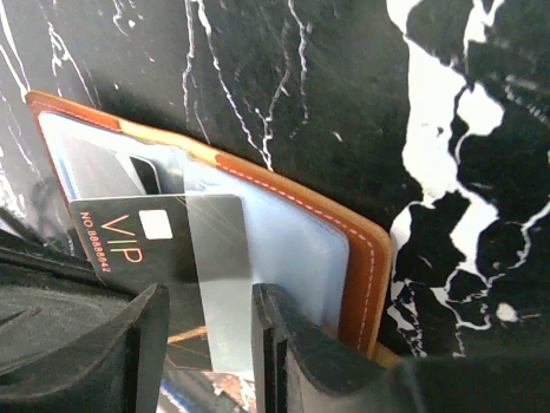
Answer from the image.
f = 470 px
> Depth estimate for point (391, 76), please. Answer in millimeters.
That's 90 mm.
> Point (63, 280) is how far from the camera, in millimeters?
About 151 mm from the camera.
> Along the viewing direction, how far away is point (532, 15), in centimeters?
Approximately 7.1 cm.
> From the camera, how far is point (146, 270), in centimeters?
The depth is 15.1 cm.
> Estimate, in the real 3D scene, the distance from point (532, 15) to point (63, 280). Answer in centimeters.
Estimated: 14.4 cm.
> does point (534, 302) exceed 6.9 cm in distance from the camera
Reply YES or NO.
YES.
